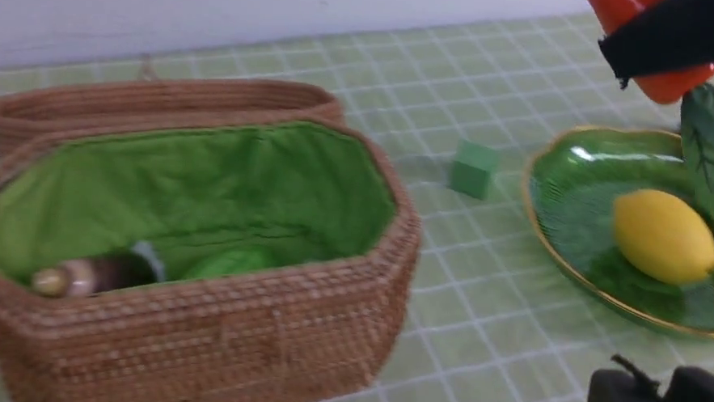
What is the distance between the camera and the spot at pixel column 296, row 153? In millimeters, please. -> Roughly 538 mm.
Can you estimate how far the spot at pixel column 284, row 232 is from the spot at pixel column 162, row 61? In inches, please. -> That's roughly 12 in.
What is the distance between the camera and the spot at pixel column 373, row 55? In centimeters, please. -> Maybe 83 cm.
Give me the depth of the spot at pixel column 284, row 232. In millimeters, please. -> Maybe 574 mm.
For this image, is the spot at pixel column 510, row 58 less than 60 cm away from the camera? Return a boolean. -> false
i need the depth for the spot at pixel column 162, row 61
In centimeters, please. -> It's 78 cm away.
